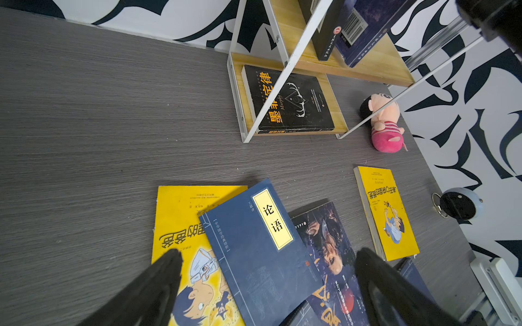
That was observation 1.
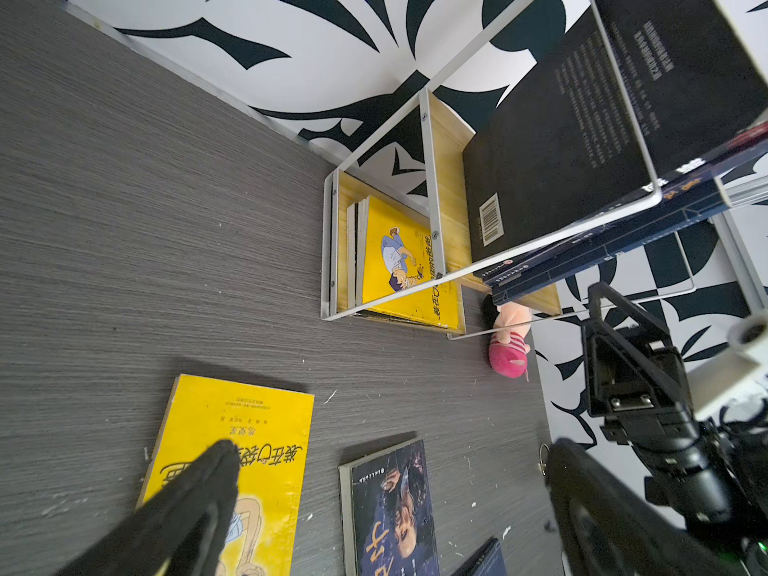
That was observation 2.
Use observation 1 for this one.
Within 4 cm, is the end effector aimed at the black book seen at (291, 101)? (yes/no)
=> no
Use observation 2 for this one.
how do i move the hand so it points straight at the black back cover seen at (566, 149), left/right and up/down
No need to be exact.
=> To center the black back cover seen at (566, 149) on the tool axis, the gripper moves 14 cm to the right and 6 cm up.
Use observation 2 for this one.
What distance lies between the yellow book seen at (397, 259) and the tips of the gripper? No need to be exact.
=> The gap between the jaw tips and the yellow book seen at (397, 259) is about 38 cm.
